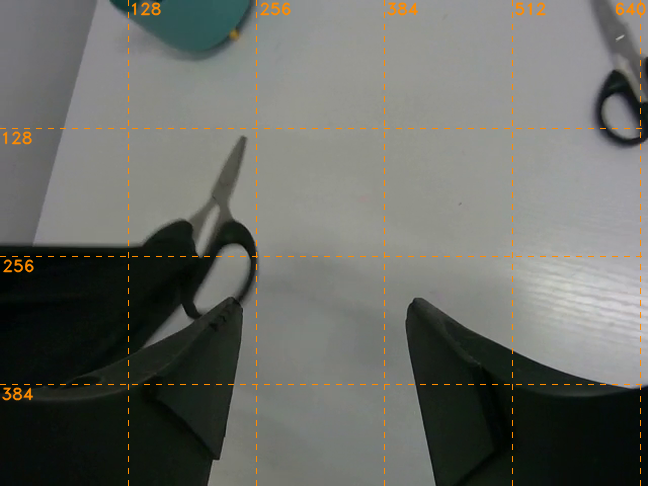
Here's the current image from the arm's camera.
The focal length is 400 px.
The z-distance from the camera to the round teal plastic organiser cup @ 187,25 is 41.2 centimeters.
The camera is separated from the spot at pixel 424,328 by 12.2 centimeters.
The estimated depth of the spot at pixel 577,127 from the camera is 30.8 centimeters.
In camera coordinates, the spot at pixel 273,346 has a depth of 39.8 centimeters.
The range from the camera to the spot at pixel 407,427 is 33.6 centimeters.
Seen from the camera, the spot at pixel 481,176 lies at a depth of 33.4 centimeters.
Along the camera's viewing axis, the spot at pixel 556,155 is 31.2 centimeters out.
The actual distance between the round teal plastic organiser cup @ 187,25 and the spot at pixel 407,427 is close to 44.6 centimeters.
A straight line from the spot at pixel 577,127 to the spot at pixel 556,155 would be 2.6 centimeters long.
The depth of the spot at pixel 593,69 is 30.8 centimeters.
